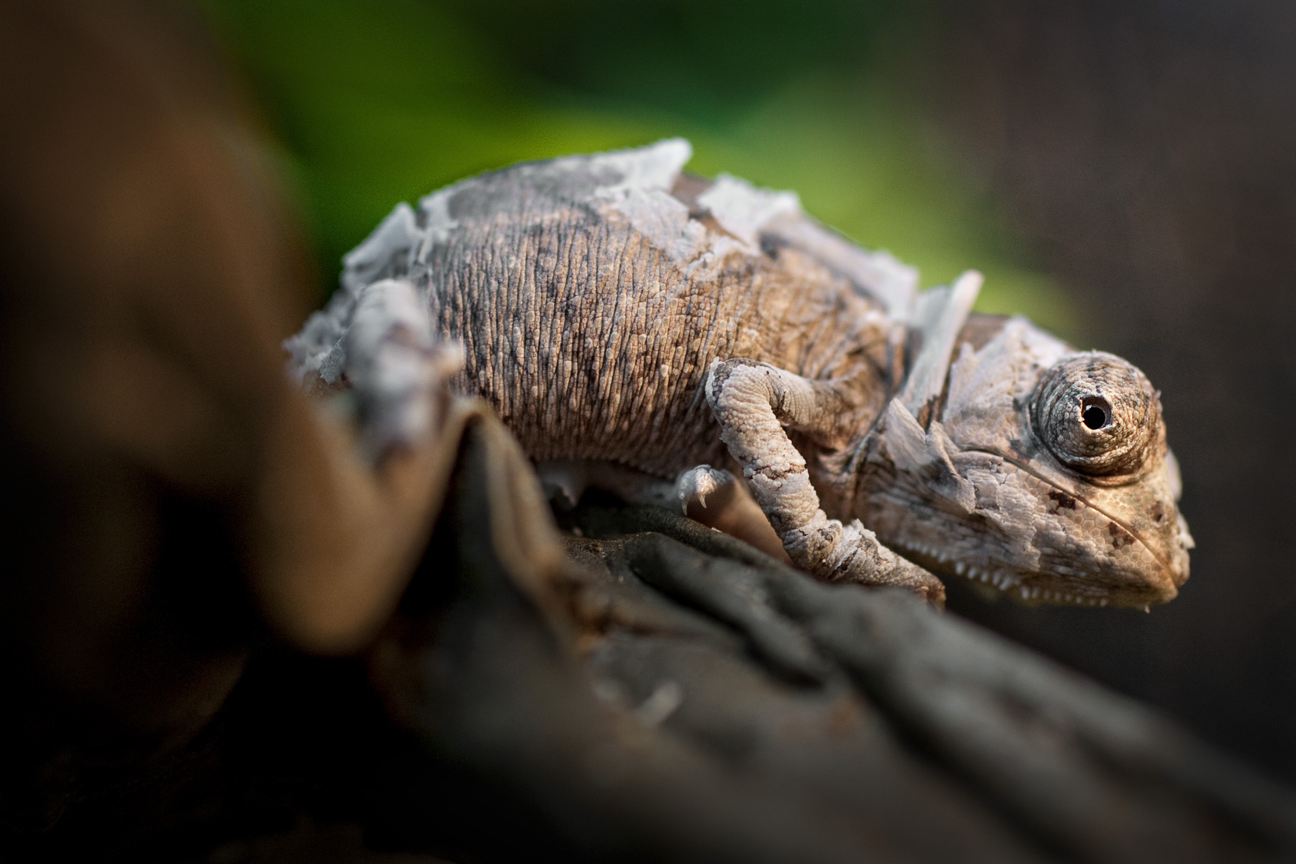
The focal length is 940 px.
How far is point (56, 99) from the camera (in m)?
0.045
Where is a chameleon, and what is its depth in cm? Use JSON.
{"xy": [765, 378], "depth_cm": 8.2}
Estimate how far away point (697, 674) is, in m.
0.055
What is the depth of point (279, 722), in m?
0.069
